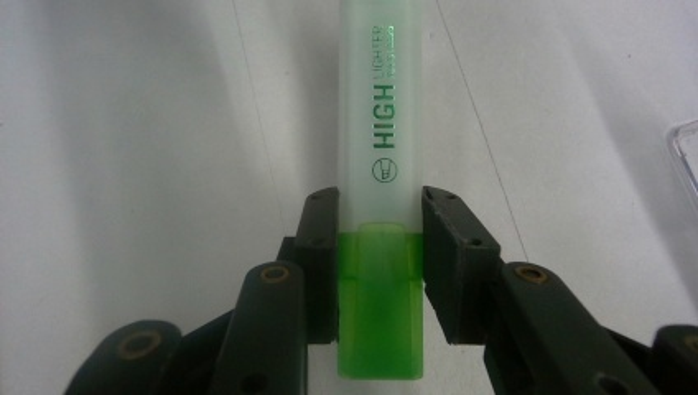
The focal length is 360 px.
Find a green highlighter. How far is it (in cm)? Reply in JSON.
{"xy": [381, 22], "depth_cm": 8.7}
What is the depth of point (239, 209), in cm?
14.1
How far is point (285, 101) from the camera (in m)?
0.151
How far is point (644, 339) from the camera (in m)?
0.141
